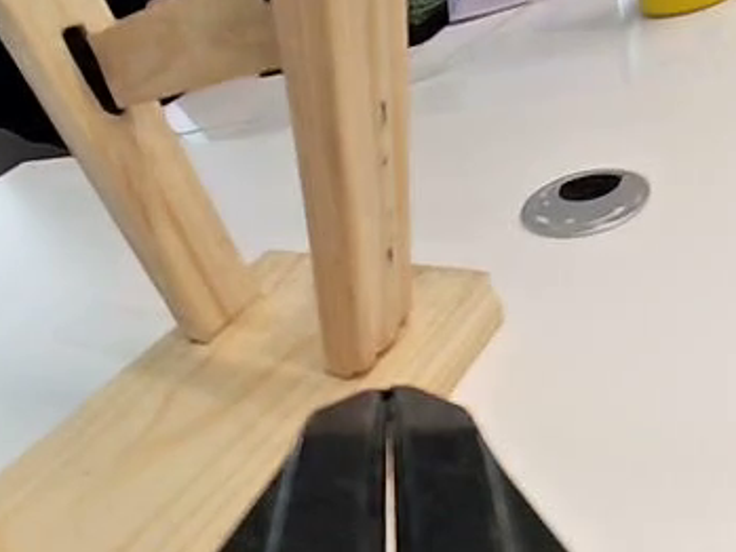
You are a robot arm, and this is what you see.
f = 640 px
Q: Hey, which is nearer the camera, the spot at <89, 515> or the spot at <273, 508>?
A: spot at <273, 508>
Q: Let me know the depth of the spot at <157, 542>. Answer in millimetres. Number only.
A: 187
Q: What's the distance between the spot at <515, 226> and the spot at <140, 127>? Answer in millimetres. Number only.
A: 177
Q: I need to know which of the spot at <604, 5> and the spot at <418, 323> is farther from the camera.
A: spot at <604, 5>
Q: Please give distance of the spot at <273, 508> from the spot at <604, 5>. Answer in millimetres. Number only.
A: 611
Q: What depth would a depth sensor at the camera report for the spot at <515, 226>? Answer in millimetres. Number only.
A: 326
Q: distance from camera to the spot at <140, 127>? Answer in millimetres. Number only.
A: 257
Q: How far do you reckon the spot at <89, 515> is from the spot at <157, 542>? Answer in millimetres. Number only.
A: 36
